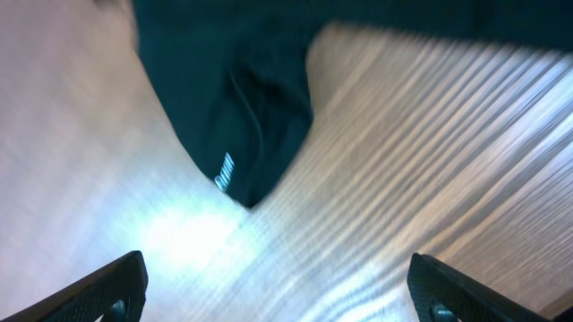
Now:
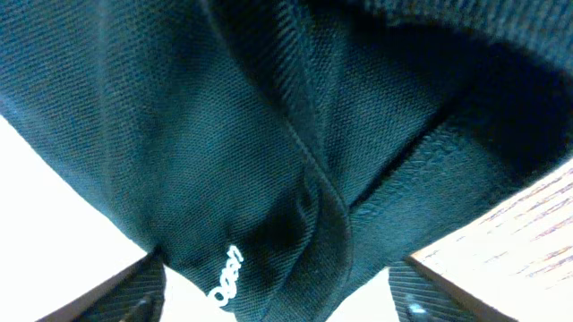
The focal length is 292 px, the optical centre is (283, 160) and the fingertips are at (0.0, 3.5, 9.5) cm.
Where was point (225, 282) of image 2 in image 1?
[222, 173]
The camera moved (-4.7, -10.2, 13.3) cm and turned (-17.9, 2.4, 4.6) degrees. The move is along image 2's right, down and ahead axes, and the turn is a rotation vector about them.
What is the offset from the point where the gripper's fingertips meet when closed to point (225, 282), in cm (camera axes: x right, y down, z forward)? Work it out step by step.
Same point in image 1: (222, 173)
Lens distortion: small
Without the rotation = (222, 173) rotated by (17.9, -2.4, -4.6) degrees = (204, 85)
Parallax in y = 85 - 282 = -197 px
Pixels from centre = 85 - 160 = -75 px
Depth = (focal length · move down - pixels from centre · move ahead) / parallax = (292 · (-10.2) - (-75) · 13.3) / (-197) = (-2978.4 - (-997.5)) / (-197) = -1980.9 / (-197) = 10.1 cm
Right of the camera = (x - centre x) · depth / focal length = (225 - 283) · 10.1 / 292 = -2.0 cm
Down from the camera = (y - centre y) · depth / focal length = (282 - 160) · 10.1 / 292 = 4.2 cm
Offset = (right, down, depth) - fingertips = (-2.0, 4.2, 10.1) - (0.0, 3.5, 9.5) = (-2.0, 0.7, 0.6) cm
Would closing now pinch that exact spot? maybe
